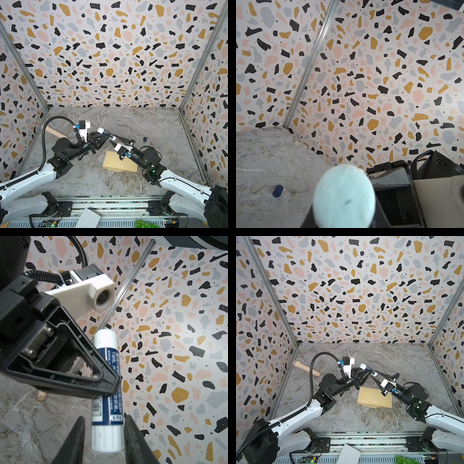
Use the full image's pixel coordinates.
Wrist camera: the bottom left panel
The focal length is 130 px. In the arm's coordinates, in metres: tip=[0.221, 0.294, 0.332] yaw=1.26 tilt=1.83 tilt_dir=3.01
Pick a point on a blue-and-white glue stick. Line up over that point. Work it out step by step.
Blue-and-white glue stick: at (107, 354)
Where the gripper would land: (103, 421)
Offset right in the image: about -0.020 m (measured parallel to the ground, though from here the point appears right of the landing spot)
Offset up in the image: about 0.025 m
Image right, in the arm's axes = (cos(yaw), sin(yaw)) = (cos(1.26), sin(1.26)) = (0.306, 0.952)
Image up, in the arm's axes = (-sin(yaw), cos(yaw)) = (-0.952, 0.306)
Move = offset right * image right + offset up * image up = -0.020 * (0.306, 0.952) + 0.025 * (-0.952, 0.306) = (-0.030, -0.011) m
Goal = tip + move = (0.221, 0.294) + (-0.030, -0.011) = (0.191, 0.283) m
Distance to move = sqrt((-0.030)^2 + (-0.011)^2) = 0.032 m
Already lined up (within 0.02 m)? 0.032 >= 0.02, so no
